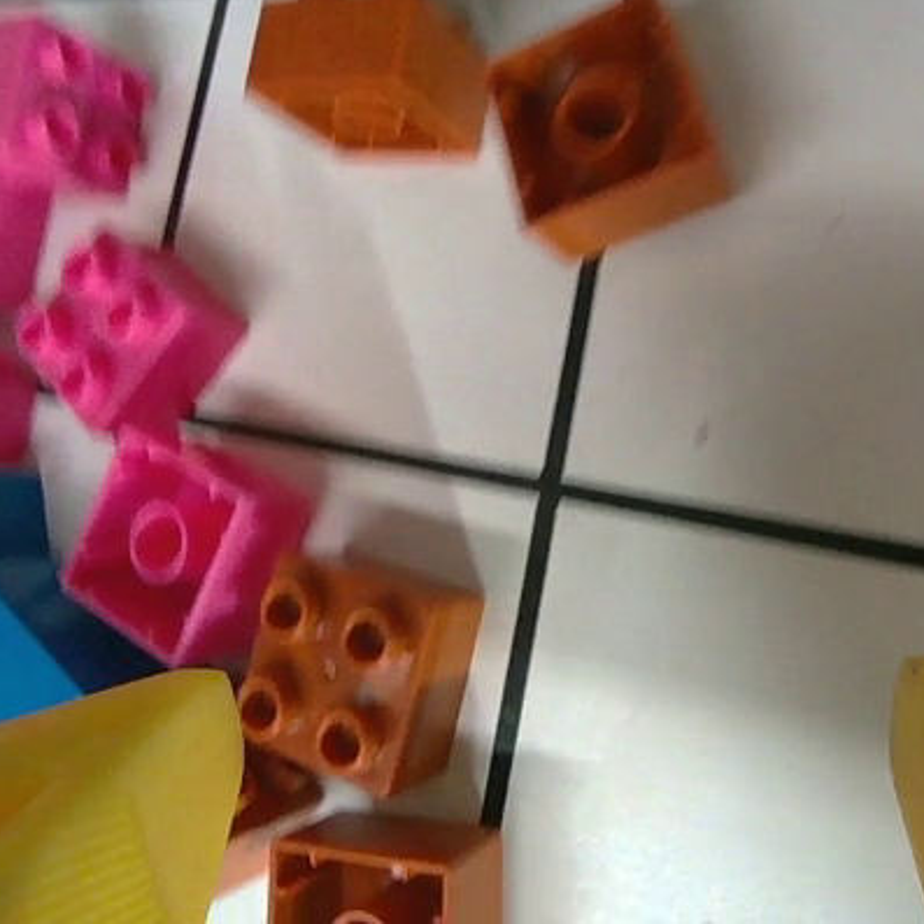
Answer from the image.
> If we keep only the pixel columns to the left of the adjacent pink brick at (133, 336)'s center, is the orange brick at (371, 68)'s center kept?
no
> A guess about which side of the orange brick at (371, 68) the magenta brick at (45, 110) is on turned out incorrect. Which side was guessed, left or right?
right
